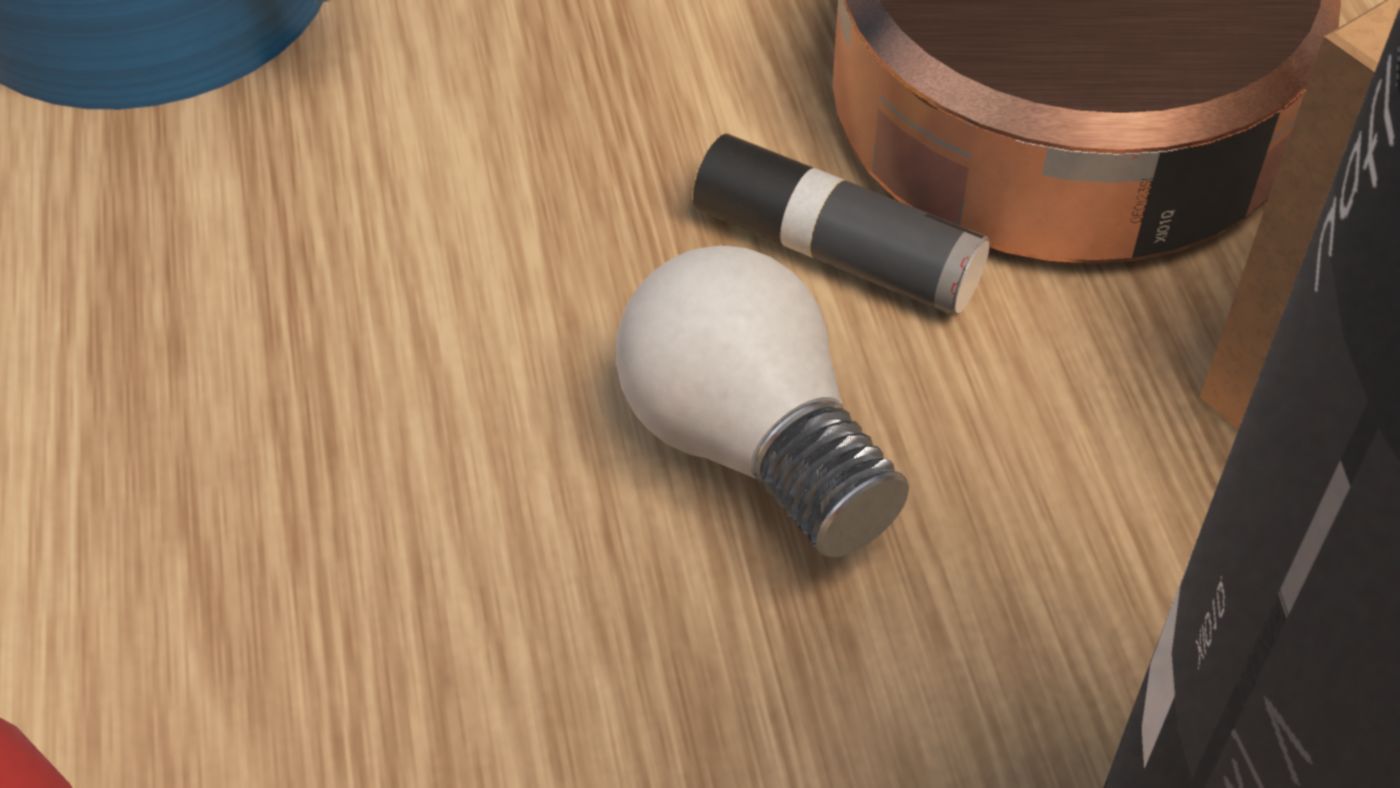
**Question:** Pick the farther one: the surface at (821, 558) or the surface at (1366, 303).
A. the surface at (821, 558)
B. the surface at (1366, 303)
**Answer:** A

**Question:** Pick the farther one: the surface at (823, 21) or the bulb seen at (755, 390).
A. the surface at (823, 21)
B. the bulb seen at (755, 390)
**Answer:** A

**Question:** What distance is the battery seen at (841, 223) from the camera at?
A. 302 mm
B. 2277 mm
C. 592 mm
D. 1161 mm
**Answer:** A

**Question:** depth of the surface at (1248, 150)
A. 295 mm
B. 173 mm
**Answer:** A

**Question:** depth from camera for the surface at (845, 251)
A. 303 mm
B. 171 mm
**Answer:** A

